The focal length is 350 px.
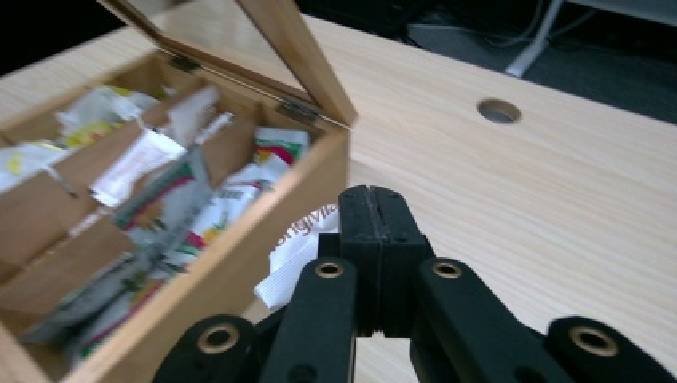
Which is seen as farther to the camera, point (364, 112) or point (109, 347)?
point (364, 112)

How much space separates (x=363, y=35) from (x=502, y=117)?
247 millimetres

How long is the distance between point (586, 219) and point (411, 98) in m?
0.222

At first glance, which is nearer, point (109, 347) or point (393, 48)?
point (109, 347)

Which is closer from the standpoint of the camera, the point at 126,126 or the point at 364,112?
the point at 126,126

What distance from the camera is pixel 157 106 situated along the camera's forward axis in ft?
0.933

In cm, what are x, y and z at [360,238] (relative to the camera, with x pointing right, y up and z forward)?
(0.5, -1.1, 7.8)

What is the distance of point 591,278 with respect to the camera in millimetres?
265

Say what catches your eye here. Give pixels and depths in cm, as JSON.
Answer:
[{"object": "box wall", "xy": [240, 264], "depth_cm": 21.1}, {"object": "sachet", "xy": [291, 259], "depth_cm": 9.1}]

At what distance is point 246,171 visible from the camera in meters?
0.271

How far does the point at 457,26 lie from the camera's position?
190.6cm

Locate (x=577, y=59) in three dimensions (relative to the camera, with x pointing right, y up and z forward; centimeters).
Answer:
(119.0, 65.4, 171.3)

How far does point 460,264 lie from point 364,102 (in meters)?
0.360

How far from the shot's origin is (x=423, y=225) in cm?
29.7

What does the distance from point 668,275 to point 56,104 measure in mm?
506

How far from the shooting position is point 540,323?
24.2cm

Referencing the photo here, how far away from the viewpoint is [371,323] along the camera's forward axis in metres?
0.080

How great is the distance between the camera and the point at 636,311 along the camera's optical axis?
248mm
